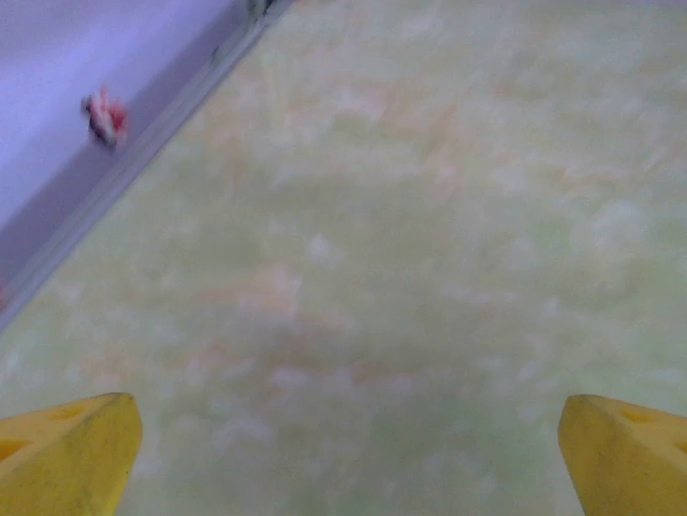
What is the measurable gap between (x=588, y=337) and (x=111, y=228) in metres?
0.255

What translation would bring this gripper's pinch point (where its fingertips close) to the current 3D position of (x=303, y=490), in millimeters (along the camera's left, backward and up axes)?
(16, -61, -57)

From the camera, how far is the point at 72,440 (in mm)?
73

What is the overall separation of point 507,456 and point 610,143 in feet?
0.644

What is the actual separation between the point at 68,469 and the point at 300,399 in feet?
0.365

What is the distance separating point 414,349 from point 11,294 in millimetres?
220

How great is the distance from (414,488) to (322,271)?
10.5 cm

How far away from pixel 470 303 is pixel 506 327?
0.061 feet

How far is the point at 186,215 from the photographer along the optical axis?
0.805 ft

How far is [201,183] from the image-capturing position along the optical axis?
261mm

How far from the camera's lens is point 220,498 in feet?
0.516

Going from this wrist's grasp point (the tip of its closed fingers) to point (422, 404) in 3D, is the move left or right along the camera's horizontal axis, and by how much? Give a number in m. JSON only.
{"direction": "right", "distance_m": 0.031}

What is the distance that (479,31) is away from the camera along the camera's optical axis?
338mm

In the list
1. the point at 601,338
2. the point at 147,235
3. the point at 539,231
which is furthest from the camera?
the point at 147,235

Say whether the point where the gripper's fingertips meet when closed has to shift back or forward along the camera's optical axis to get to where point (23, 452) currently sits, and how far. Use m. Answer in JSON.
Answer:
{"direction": "back", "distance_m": 0.029}

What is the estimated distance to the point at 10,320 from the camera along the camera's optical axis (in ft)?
0.699

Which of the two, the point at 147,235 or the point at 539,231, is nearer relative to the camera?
the point at 539,231

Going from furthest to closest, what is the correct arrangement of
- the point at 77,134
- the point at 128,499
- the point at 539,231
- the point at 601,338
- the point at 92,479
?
1. the point at 77,134
2. the point at 539,231
3. the point at 601,338
4. the point at 128,499
5. the point at 92,479

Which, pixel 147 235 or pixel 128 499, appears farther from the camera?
pixel 147 235

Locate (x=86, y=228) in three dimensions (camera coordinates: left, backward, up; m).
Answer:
(0.154, -0.250, 0.017)

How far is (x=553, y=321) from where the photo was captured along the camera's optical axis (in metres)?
0.187

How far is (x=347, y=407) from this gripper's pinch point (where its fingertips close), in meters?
0.084

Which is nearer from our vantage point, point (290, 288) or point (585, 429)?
point (585, 429)

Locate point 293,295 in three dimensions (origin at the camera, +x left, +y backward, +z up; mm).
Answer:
(24, -207, -18)

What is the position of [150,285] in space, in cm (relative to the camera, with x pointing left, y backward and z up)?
(10.0, -21.8, -1.4)

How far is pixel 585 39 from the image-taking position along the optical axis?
319mm

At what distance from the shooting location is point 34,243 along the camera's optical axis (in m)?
0.262
